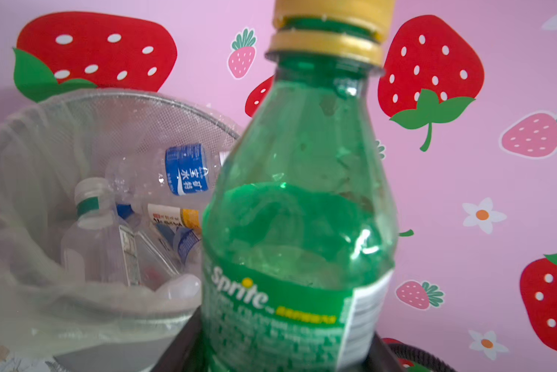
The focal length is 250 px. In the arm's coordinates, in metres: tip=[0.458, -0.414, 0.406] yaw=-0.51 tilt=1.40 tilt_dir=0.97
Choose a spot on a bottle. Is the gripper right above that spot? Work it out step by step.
Bottle: at (100, 254)
Going straight down, the gripper lands at: (276, 320)
Gap right in the picture: about -0.102 m
Gap up in the picture: about 0.116 m
Picture right, in the arm's axes = (cos(yaw), sin(yaw)) = (cos(-0.51), sin(-0.51)) = (0.873, -0.488)
Picture up, in the arm's axes = (-sin(yaw), cos(yaw)) = (0.488, 0.873)
Move = gap right * picture right + gap up * picture up = -0.102 * (0.873, -0.488) + 0.116 * (0.488, 0.873) = (-0.032, 0.151) m
Goal = tip + move = (0.458, -0.414) + (-0.032, 0.151) = (0.426, -0.263) m
Length of the move = sqrt((-0.032)^2 + 0.151^2) = 0.154 m
Lined up (within 0.02 m)? 0.154 >= 0.02, so no
